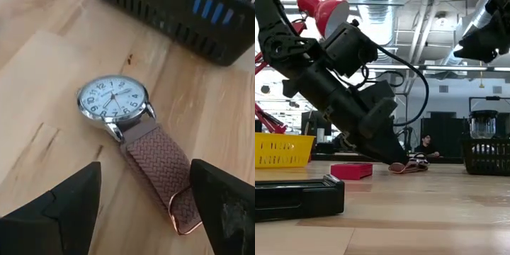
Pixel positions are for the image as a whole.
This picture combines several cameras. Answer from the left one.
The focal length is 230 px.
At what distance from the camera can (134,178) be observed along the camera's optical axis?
0.122 m

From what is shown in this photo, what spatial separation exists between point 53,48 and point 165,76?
8.2cm

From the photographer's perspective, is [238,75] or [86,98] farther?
[238,75]

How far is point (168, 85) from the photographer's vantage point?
6.19 inches

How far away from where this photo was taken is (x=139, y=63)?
0.541 ft

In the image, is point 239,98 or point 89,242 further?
point 239,98

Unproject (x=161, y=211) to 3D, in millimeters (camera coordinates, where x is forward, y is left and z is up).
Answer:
(112, -17, -41)

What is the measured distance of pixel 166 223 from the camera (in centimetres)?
11.2

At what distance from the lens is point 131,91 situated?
0.129m

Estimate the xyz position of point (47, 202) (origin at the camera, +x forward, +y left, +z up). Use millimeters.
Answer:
(65, 23, -21)

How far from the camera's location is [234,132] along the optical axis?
0.144 m

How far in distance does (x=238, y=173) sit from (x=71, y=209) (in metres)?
0.103

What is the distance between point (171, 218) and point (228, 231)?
32 millimetres

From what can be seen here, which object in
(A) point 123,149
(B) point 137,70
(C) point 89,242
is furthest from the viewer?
(B) point 137,70

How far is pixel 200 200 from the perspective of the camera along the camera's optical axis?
0.308ft

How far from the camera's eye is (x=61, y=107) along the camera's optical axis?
0.456 feet

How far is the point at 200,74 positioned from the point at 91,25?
9.2 centimetres
